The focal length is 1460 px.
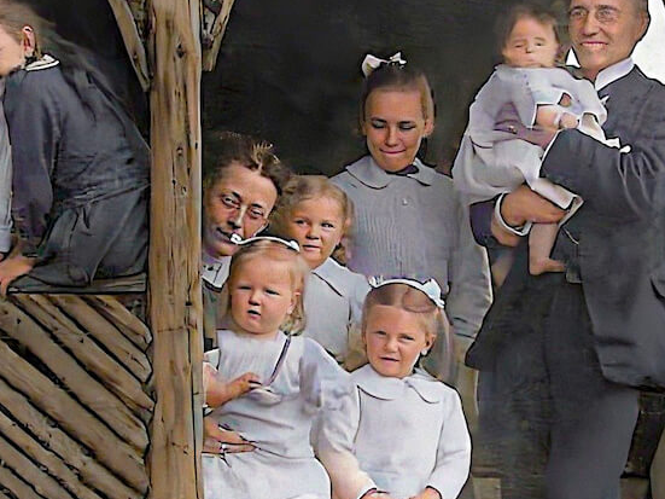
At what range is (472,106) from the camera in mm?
5952

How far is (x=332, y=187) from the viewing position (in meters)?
5.89

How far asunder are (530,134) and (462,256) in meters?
0.61

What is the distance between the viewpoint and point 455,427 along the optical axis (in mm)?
5596

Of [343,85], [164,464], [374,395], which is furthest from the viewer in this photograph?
[343,85]

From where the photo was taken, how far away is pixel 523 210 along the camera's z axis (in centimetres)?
588

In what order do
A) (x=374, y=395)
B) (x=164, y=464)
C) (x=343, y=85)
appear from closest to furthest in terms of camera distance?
(x=164, y=464) < (x=374, y=395) < (x=343, y=85)

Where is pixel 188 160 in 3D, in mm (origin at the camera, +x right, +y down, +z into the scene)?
(-457, -283, 4660)

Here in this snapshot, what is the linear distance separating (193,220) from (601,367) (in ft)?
6.32

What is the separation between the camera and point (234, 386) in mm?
5214

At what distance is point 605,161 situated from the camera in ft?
18.3

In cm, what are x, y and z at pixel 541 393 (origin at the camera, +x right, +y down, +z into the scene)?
(85, 59, 600)

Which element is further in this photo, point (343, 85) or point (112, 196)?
point (343, 85)

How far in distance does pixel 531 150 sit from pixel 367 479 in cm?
144

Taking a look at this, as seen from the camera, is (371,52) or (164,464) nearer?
(164,464)

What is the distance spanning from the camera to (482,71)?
7350mm

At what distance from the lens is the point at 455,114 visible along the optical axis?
24.3 feet

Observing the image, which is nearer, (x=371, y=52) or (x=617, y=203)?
(x=617, y=203)

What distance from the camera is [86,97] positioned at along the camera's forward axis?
188 inches

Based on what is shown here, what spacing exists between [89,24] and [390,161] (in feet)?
4.40

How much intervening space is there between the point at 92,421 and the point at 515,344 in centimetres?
209

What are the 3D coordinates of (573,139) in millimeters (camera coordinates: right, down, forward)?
(911, -412, 5624)

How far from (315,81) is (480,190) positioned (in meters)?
1.52
